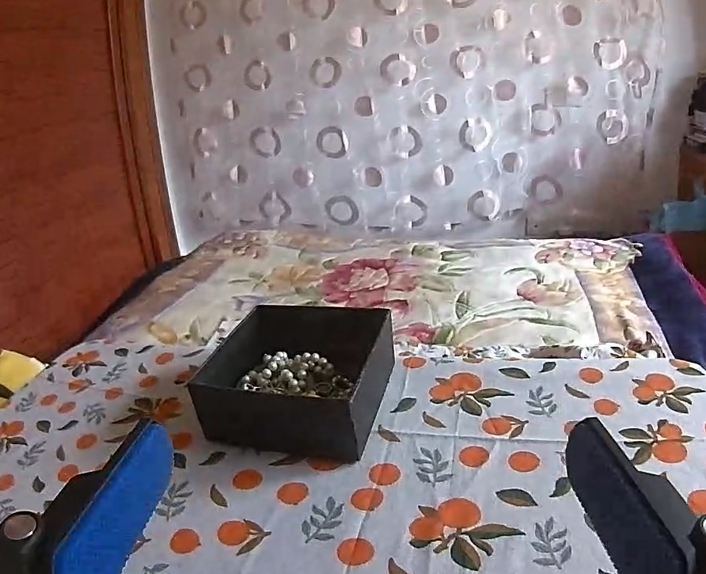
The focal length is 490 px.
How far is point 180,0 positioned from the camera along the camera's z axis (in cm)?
198.0

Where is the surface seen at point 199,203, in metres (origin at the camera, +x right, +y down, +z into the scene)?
(-0.791, -0.429, 2.396)

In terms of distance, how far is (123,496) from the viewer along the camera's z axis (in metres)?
0.084

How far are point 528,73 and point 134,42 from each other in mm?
1811

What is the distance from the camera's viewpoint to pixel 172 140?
2.284 meters

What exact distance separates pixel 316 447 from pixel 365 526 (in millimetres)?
72

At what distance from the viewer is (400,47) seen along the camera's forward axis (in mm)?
1921

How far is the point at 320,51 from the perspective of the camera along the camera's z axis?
1990 millimetres

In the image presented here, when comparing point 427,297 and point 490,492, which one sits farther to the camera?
point 427,297

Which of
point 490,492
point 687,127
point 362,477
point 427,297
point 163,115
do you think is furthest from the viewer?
point 163,115

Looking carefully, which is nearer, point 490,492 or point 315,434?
point 490,492

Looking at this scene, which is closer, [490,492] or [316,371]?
[490,492]

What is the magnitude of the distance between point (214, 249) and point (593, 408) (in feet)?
4.437

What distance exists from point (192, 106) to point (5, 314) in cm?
162.2

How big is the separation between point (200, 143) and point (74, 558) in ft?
7.990

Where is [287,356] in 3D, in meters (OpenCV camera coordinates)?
(-0.056, 0.060, 0.413)

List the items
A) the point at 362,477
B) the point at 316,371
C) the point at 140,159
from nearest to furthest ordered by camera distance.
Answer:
the point at 362,477
the point at 316,371
the point at 140,159

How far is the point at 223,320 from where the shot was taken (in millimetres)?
1123

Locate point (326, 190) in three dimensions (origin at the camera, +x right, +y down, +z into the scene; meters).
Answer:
(-0.125, -0.450, 2.250)

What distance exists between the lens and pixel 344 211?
2275 millimetres

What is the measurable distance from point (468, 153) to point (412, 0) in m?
0.726

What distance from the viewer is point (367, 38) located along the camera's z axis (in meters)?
1.930

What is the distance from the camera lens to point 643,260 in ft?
3.900
